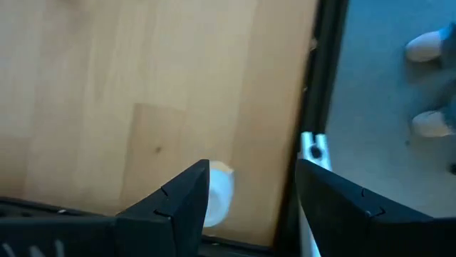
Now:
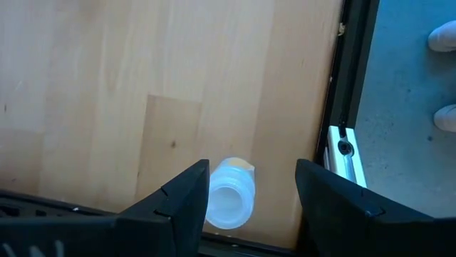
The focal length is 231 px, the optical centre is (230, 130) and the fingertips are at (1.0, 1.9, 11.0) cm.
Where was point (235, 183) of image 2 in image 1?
[214, 185]
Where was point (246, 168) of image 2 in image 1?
[225, 171]
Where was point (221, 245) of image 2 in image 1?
[204, 244]
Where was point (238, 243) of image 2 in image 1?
[220, 241]
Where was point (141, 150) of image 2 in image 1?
[127, 156]
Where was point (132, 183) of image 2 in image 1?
[117, 187]
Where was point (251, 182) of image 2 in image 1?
[228, 184]
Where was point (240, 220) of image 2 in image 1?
[216, 220]
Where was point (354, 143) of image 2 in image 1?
[325, 148]
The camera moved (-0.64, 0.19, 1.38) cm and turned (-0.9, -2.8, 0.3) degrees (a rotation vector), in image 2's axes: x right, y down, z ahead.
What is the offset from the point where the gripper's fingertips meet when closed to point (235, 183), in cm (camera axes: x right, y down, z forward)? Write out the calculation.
Same point in image 1: (214, 185)
Lens distortion: small
With the camera's turn undone = (214, 185) rotated by (0.9, 2.8, -0.3) degrees = (226, 181)
Shift in x = 226 - 235 = -9 px, too small to triangulate
Depth by eye ≈ 13.3 cm
Right of the camera = (x - centre x) × depth / focal length = (235 - 230) × 13.3 / 231 = 0.3 cm
Down from the camera = (y - centre y) × depth / focal length = (183 - 130) × 13.3 / 231 = 3.1 cm
Offset = (right, down, depth) - fingertips = (0.3, 3.1, 13.3) - (1.0, 1.9, 11.0) = (-0.7, 1.2, 2.3) cm
Between the fingers? no
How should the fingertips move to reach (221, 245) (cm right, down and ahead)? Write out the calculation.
Same point in image 1: (204, 244)
Lens distortion: small
With the camera's turn undone = (204, 244) rotated by (0.9, 2.8, -0.3) degrees = (216, 239)
Shift in y = 239 - 245 = -6 px, too small to triangulate
Depth by eye ≈ 18.5 cm
Right of the camera = (x - centre x) × depth / focal length = (221 - 230) × 18.5 / 231 = -0.7 cm
Down from the camera = (y - centre y) × depth / focal length = (245 - 130) × 18.5 / 231 = 9.2 cm
Offset = (right, down, depth) - fingertips = (-0.7, 9.2, 18.5) - (1.0, 1.9, 11.0) = (-1.7, 7.3, 7.5) cm
Between the fingers? no
